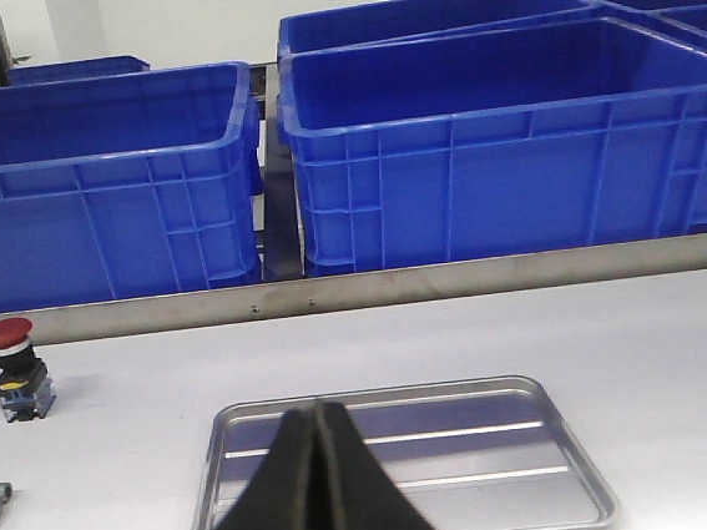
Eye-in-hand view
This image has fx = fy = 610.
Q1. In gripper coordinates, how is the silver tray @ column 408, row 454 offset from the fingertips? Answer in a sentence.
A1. The gripper-frame move from the fingertips to the silver tray @ column 408, row 454 is 6.3 cm right, 17.4 cm down and 24.1 cm forward.

